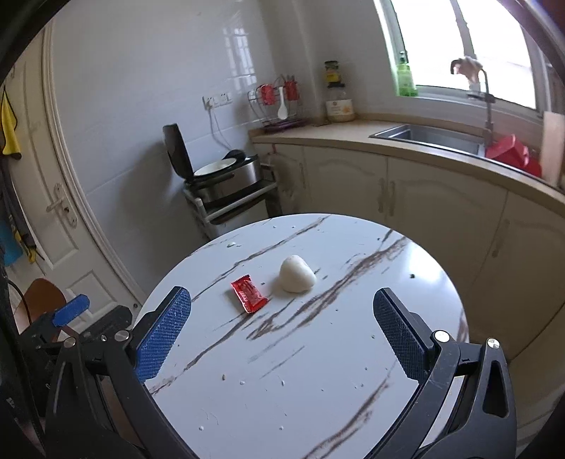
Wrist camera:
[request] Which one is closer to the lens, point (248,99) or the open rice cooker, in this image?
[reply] open rice cooker
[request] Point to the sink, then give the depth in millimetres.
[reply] (430,136), 836 mm
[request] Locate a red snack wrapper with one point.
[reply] (249,294)
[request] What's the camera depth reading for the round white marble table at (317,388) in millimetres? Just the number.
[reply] 211
